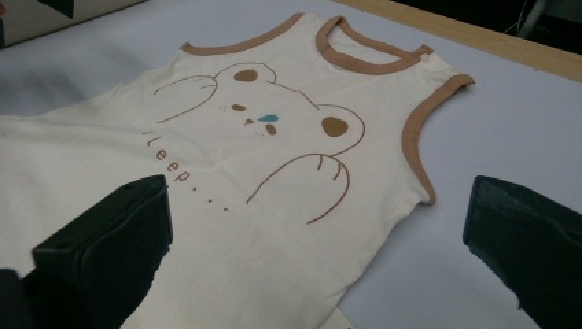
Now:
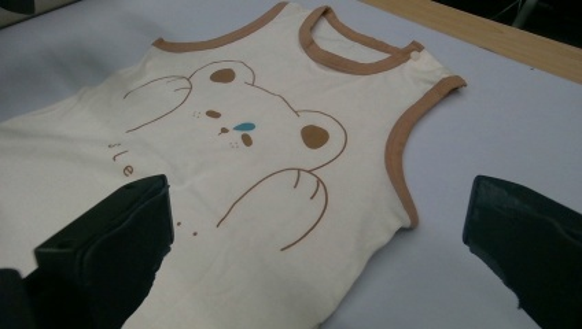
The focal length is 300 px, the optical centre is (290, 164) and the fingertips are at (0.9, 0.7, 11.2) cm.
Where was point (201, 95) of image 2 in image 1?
[226, 91]
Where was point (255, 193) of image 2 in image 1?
[281, 175]
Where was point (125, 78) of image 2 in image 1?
[155, 77]
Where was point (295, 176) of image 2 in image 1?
[318, 160]
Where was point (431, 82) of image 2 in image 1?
[442, 80]
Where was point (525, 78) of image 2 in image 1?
[529, 78]
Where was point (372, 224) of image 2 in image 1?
[393, 199]
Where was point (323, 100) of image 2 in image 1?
[340, 96]
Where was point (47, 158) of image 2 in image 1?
[86, 144]
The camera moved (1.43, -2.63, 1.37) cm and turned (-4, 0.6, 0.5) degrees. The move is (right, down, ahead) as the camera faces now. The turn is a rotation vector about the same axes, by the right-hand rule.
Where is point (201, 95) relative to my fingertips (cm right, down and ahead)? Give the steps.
In image 1: (226, 91)
Lens distortion: small
With the camera's turn undone = (226, 91) rotated by (4, -0.6, -0.5) degrees = (221, 69)
Shift in y = 69 - 95 = -26 px
Pixels from centre = 69 - 164 = -95 px
Depth = (focal length · move down - pixels from centre · move ahead) / shift = (300 · (-2.63) - (-95) · 1.37) / (-26) = (-789 - (-130.15)) / (-26) = -658.85 / (-26) = 25.3 cm
Right of the camera = (x - centre x) · depth / focal length = (201 - 290) · 25.3 / 300 = -7.5 cm
Down from the camera = (y - centre y) · depth / focal length = (95 - 164) · 25.3 / 300 = -5.8 cm
Offset = (right, down, depth) - fingertips = (-7.5, -5.8, 25.3) - (0.9, 0.7, 11.2) = (-8.4, -6.5, 14.1) cm
Would the fingertips close on that exact spot? no
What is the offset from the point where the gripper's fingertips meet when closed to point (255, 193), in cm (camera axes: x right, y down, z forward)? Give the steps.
In image 1: (281, 175)
Lens distortion: small
With the camera's turn undone = (281, 175) rotated by (4, -0.6, -0.5) degrees = (278, 154)
Shift in y = 154 - 193 = -39 px
Pixels from centre = 154 - 164 = -10 px
Depth = (focal length · move down - pixels from centre · move ahead) / shift = (300 · (-2.63) - (-10) · 1.37) / (-39) = (-789 - (-13.7)) / (-39) = -775.3 / (-39) = 19.9 cm
Right of the camera = (x - centre x) · depth / focal length = (255 - 290) · 19.9 / 300 = -2.3 cm
Down from the camera = (y - centre y) · depth / focal length = (193 - 164) · 19.9 / 300 = 1.9 cm
Offset = (right, down, depth) - fingertips = (-2.3, 1.9, 19.9) - (0.9, 0.7, 11.2) = (-3.2, 1.2, 8.7) cm
Would the fingertips close on that exact spot? no
